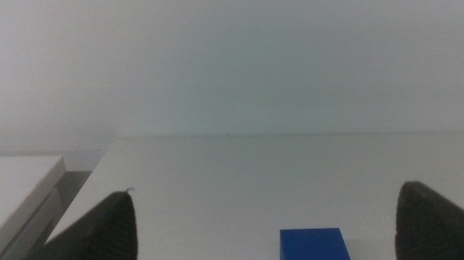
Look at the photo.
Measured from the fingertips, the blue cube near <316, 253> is 23.6 cm away.
